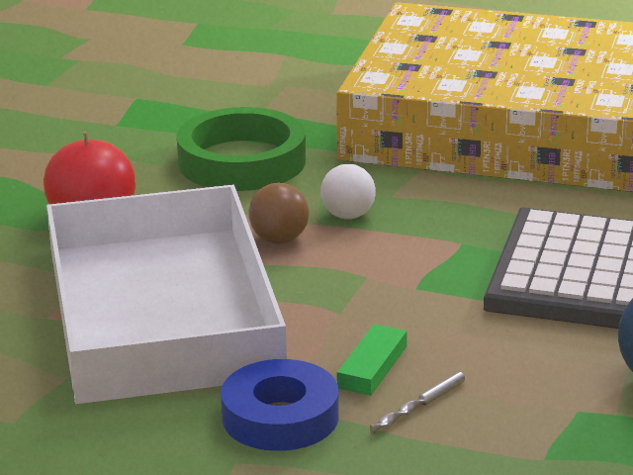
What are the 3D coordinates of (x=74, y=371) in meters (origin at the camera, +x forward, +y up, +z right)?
(1.099, -0.081, -0.147)

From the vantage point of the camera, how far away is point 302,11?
167.7cm

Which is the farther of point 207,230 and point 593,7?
point 593,7

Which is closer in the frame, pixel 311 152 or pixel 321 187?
pixel 321 187

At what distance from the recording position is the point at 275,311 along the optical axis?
1.13m

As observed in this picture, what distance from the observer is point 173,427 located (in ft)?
3.56

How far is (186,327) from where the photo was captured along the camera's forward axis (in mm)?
1182

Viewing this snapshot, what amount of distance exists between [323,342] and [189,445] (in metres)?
0.14

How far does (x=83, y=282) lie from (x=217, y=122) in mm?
236

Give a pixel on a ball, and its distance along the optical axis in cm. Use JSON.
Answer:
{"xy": [347, 191], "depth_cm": 129.1}

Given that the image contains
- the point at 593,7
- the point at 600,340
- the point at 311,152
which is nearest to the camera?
the point at 600,340

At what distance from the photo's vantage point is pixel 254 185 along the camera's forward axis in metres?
1.36

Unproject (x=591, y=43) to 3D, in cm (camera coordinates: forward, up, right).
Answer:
(144.9, 15.6, 22.1)

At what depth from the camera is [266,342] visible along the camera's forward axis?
111.7cm

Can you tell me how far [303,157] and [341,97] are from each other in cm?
5.5

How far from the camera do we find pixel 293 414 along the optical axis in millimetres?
1063

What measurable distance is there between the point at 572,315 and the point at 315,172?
28.3 cm

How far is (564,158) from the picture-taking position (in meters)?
1.35
